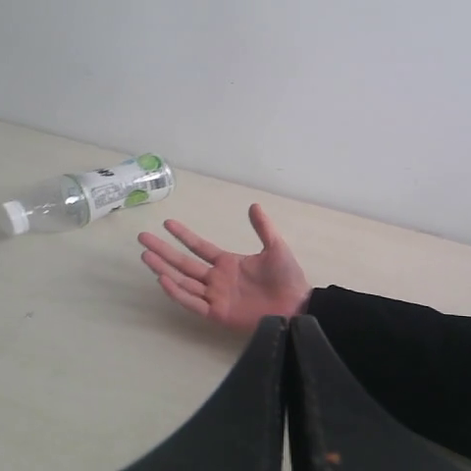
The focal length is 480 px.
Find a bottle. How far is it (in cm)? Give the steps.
Location: (67, 201)
Endpoints: (77, 174), (93, 220)
Apparent size = √((93 − 77)² + (220 − 174)²) = 49 px
True size ≈ 6.1 cm
Depth = focal length × true size ÷ apparent size = 480 × 6.1 ÷ 49 = 59.8 cm
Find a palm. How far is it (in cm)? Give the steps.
Location: (235, 288)
Endpoints: (161, 283), (294, 259)
Apparent size = √((294 − 161)² + (283 − 259)²) = 135 px
True size ≈ 13.4 cm
Depth = focal length × true size ÷ apparent size = 480 × 13.4 ÷ 135 = 47.6 cm
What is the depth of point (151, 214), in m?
0.705
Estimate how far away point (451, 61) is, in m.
0.655
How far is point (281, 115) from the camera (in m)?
0.754
